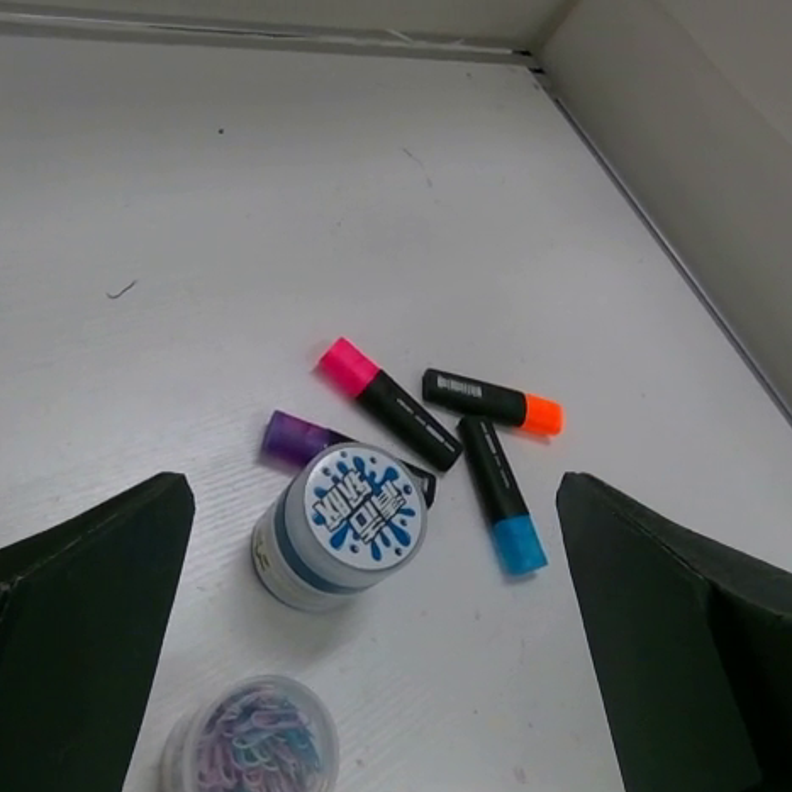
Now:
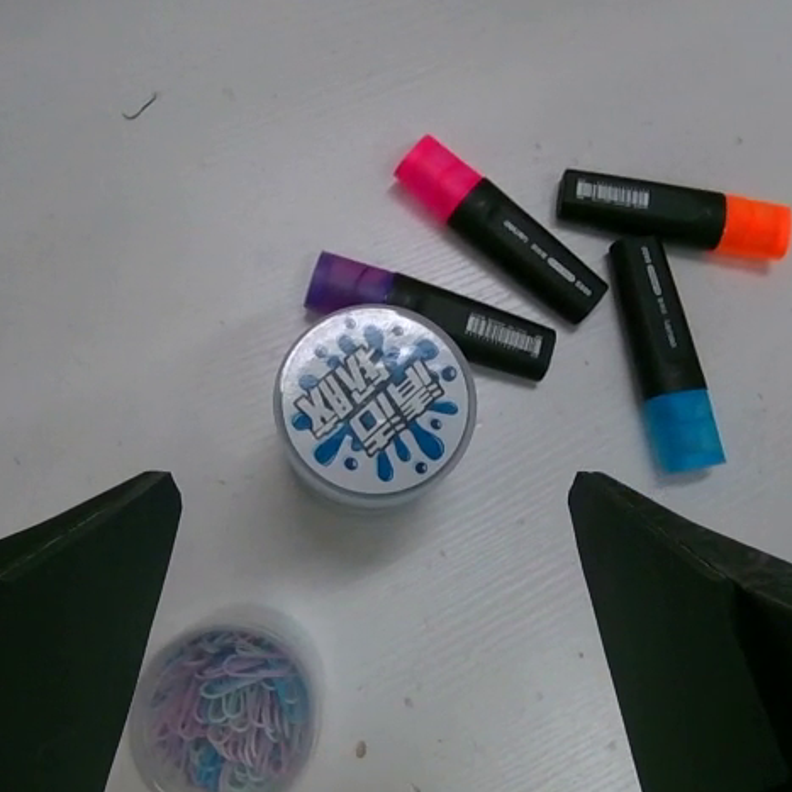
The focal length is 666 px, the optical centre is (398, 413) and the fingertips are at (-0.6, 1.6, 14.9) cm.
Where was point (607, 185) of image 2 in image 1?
[456, 381]
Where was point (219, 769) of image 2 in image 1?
out of view
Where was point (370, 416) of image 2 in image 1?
[362, 517]
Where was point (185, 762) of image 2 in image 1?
out of view
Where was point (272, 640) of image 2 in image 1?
[286, 698]
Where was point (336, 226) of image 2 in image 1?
[276, 394]
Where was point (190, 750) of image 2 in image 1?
out of view
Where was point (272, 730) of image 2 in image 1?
[294, 770]
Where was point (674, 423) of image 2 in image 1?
[513, 538]
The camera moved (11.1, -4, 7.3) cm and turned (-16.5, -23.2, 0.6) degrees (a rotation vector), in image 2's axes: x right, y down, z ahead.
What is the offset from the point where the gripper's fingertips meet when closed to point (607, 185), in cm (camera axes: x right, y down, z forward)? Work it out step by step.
In image 1: (456, 381)
Lens distortion: small
Without the rotation = (456, 381) rotated by (16.5, 23.2, -0.6) degrees = (769, 157)
Disparity in x = 769 - 607 = 162 px
Pixels from centre = 769 - 398 = 371 px
Depth = (focal length * move right - pixels from centre * move ahead) / disparity = (666 * 11.1 - 371 * 7.3) / 162 = (7392.6 - 2708.3) / 162 = 4684.3 / 162 = 28.9 cm
Right of the camera = (x - centre x) * depth / focal length = (607 - 398) * 28.9 / 666 = 9.1 cm
Down from the camera = (y - centre y) * depth / focal length = (185 - 413) * 28.9 / 666 = -9.9 cm
Offset = (right, down, depth) - fingertips = (9.1, -9.9, 28.9) - (-0.6, 1.6, 14.9) = (9.7, -11.5, 14.0) cm
Between the fingers? no
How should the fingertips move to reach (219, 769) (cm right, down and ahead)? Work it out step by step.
In image 1: out of view, so can't triangulate
Depth by eye ~ 20.4 cm
Right of the camera = (x - centre x) * depth / focal length = (219 - 398) * 20.4 / 666 = -5.5 cm
Down from the camera = (y - centre y) * depth / focal length = (769 - 413) * 20.4 / 666 = 10.9 cm
Offset = (right, down, depth) - fingertips = (-5.5, 10.9, 20.4) - (-0.6, 1.6, 14.9) = (-4.9, 9.3, 5.5) cm
Between the fingers? no
